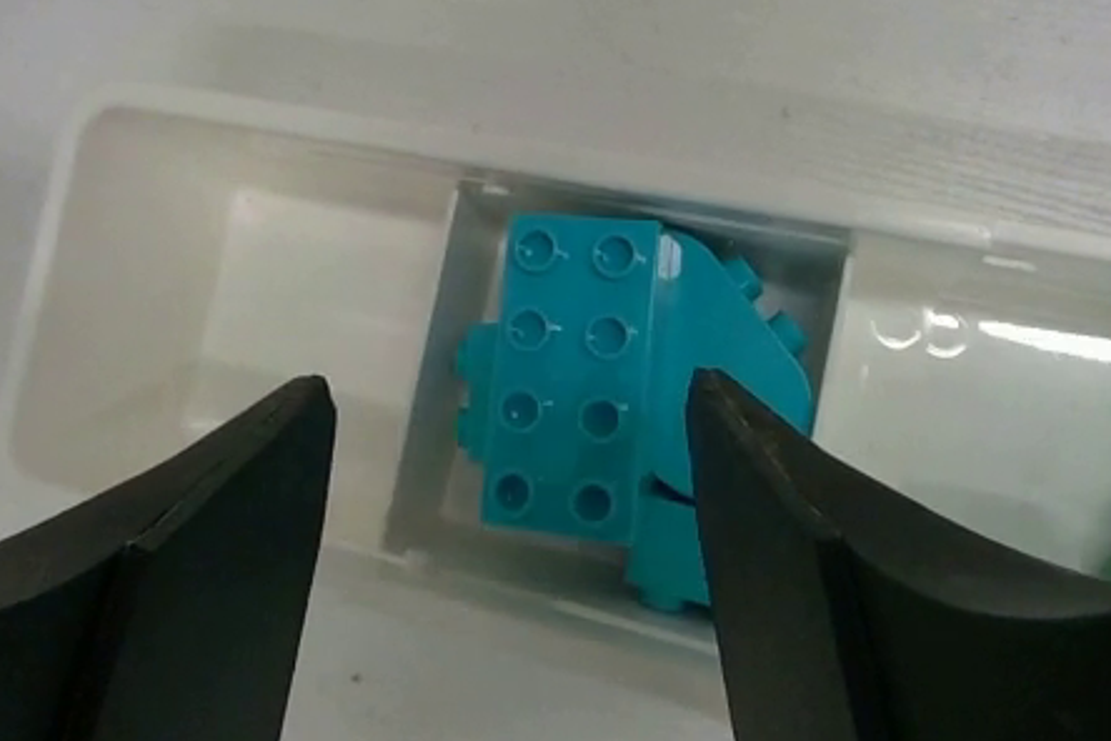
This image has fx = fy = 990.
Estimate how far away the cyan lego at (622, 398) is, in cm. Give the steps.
Actual span ≈ 6.8 cm
Edges: (555, 531), (701, 243)
Span in pixels = sqrt((701 - 555)^2 + (531 - 243)^2) = 323 px
Distance = focal length * actual span / span in pixels = 990 * 6.8 / 323 = 20.8 cm
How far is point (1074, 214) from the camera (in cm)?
22.9
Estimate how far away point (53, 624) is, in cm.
6.6
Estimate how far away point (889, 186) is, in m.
0.240
